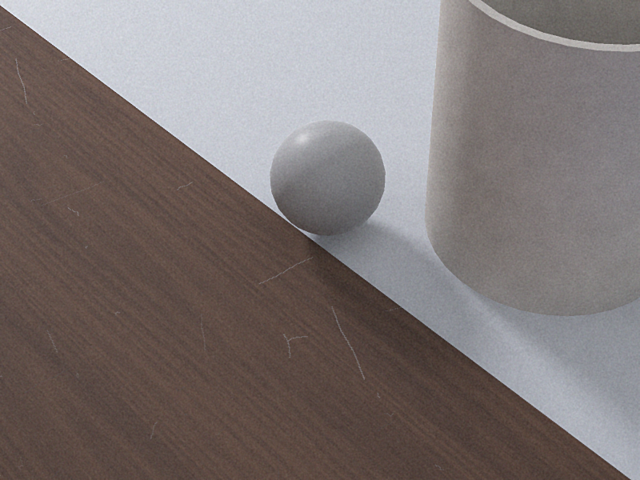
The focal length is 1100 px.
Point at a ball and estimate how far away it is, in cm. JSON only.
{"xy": [327, 178], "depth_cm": 35.9}
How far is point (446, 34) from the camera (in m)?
0.323
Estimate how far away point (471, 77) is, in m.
0.316
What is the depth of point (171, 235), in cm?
38.9
